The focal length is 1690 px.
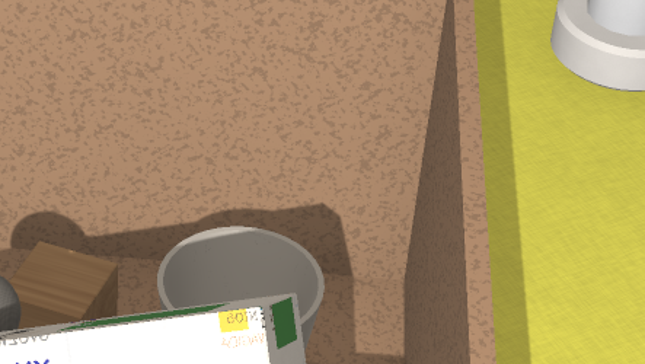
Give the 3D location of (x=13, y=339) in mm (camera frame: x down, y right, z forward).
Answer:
(61, -120, 667)

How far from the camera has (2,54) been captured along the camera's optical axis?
0.891m

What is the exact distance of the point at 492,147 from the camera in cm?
109.1

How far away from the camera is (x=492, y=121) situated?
43.82 inches

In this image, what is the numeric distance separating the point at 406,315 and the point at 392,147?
9.5 centimetres

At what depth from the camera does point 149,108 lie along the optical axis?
0.909 meters

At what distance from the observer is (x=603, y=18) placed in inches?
45.12

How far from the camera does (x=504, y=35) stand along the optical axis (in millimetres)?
1194

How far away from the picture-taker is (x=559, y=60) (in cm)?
116.8

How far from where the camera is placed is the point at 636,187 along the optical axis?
42.18 inches

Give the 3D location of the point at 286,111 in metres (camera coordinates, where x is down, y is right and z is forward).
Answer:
(-0.038, -0.019, 0.907)

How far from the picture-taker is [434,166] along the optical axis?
2.770 feet

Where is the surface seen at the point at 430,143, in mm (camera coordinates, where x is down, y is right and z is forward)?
(-20, 56, 882)
